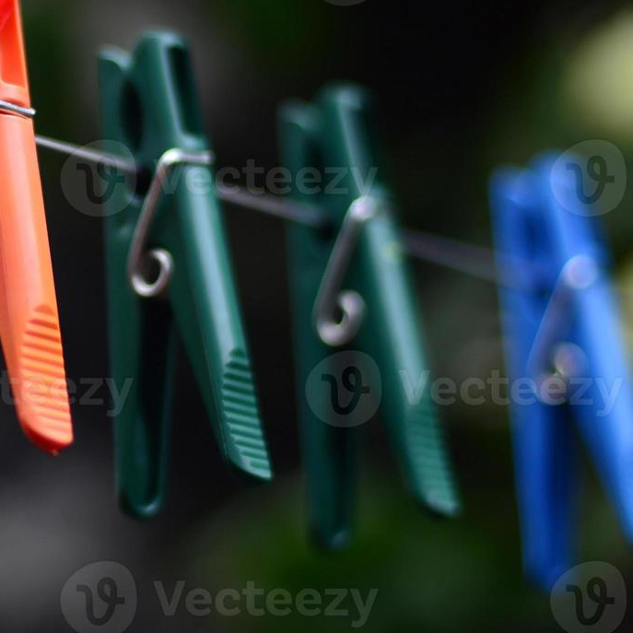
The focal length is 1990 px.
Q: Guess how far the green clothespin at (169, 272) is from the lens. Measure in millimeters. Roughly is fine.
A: 308 millimeters
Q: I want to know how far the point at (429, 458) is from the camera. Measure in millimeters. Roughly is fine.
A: 334 millimeters
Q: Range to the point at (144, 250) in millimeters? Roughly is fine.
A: 315 millimeters
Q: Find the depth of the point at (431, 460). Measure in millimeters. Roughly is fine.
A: 334 millimeters
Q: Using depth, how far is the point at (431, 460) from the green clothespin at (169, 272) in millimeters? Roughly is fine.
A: 60 millimeters
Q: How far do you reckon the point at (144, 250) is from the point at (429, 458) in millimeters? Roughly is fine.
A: 62 millimeters
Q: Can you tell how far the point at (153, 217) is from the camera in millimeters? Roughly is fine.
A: 314 millimeters
